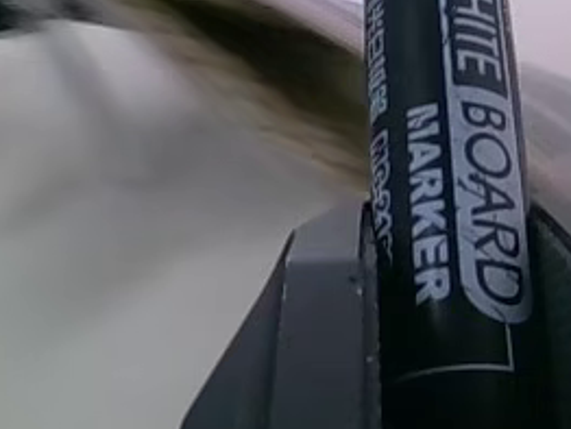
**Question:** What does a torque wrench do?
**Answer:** It tightens a bolt or nut to a set amount of torque.

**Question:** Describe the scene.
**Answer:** A black whiteboard marker with white lettering stands close to the camera, held against dark gripper parts. Behind it is a pale, blurry surface, with a brownish band running across the upper part of the view.

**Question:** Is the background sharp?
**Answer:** No, the background is heavily blurred.

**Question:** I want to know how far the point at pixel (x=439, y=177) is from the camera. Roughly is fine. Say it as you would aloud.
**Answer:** Nine centimetres.

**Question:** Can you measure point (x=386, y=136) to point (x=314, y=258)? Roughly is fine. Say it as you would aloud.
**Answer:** Two centimetres.

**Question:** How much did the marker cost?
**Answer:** I can't tell from the photo.

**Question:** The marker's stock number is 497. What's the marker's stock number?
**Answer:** It's 497.

